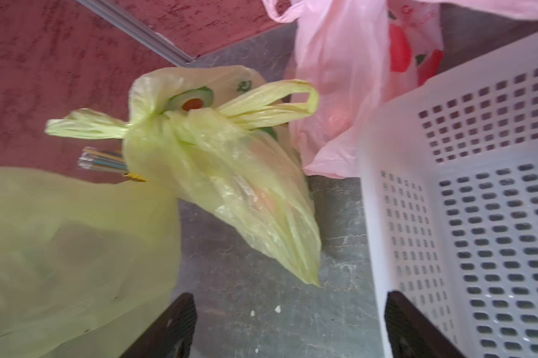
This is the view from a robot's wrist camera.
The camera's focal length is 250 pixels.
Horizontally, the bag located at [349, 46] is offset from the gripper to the right.
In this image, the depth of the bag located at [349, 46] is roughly 21.7 cm.
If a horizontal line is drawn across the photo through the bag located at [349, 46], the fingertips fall below it.
